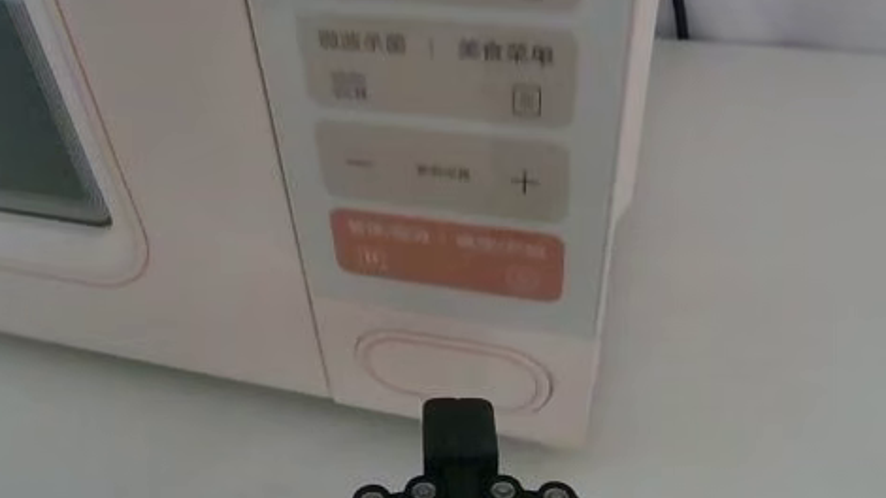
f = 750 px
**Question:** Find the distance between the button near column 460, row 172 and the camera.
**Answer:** Maybe 16.7 cm.

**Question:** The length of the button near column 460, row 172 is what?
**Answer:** 5.7 cm.

